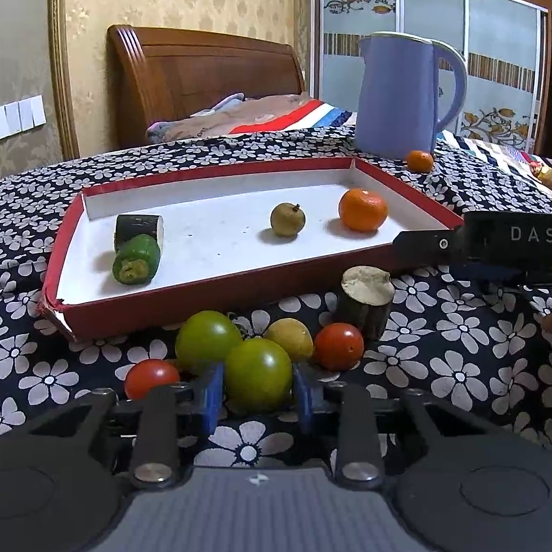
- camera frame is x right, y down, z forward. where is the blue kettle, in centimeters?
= (24.5, -32.3, 50.8)
